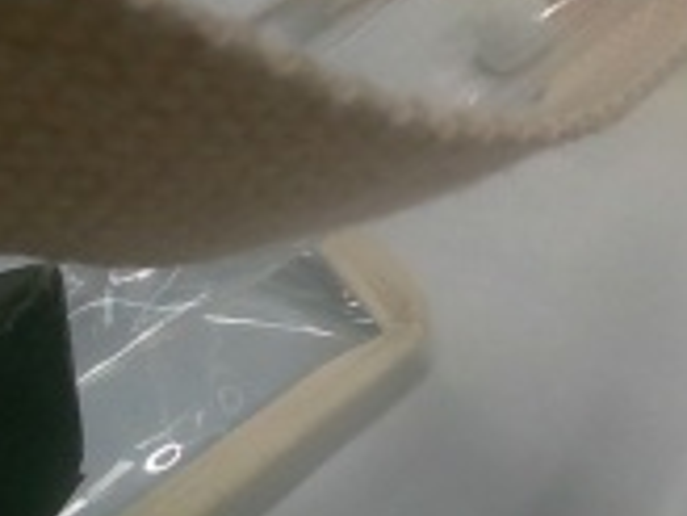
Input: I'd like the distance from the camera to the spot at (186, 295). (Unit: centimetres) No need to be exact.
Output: about 18 centimetres
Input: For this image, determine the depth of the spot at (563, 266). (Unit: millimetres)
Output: about 206 millimetres
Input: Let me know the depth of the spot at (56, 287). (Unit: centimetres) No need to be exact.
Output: about 9 centimetres
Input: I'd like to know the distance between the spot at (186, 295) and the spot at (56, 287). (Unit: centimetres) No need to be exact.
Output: about 9 centimetres
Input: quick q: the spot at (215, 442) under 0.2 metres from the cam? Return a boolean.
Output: true
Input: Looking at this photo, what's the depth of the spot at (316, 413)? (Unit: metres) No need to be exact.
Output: about 0.16 metres
